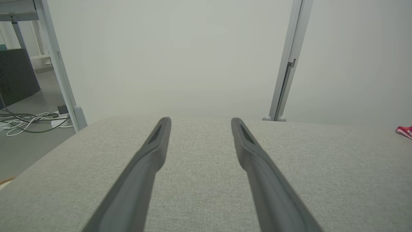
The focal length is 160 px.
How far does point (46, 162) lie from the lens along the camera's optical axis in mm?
292

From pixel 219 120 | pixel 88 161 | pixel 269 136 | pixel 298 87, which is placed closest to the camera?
pixel 88 161

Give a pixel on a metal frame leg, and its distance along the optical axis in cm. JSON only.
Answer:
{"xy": [61, 74], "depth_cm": 76.4}

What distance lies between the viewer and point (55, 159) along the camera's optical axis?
299mm

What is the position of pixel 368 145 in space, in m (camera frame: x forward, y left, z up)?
(0.337, -0.363, -0.074)

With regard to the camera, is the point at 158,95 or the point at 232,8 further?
the point at 158,95

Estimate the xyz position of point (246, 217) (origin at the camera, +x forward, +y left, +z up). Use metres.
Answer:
(0.201, -0.051, -0.136)

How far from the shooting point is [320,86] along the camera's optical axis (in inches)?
26.64

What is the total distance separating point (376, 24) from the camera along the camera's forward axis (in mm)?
552

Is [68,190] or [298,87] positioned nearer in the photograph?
[68,190]

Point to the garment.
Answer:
[406, 131]

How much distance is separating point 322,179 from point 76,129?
3.823 feet

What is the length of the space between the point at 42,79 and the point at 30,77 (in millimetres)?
749

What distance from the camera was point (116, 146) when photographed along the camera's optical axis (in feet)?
1.083

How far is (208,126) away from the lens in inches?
16.07

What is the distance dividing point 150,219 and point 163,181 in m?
0.059

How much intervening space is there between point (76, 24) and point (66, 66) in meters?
0.215

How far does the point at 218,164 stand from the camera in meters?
0.281

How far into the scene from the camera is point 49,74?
235.3 centimetres
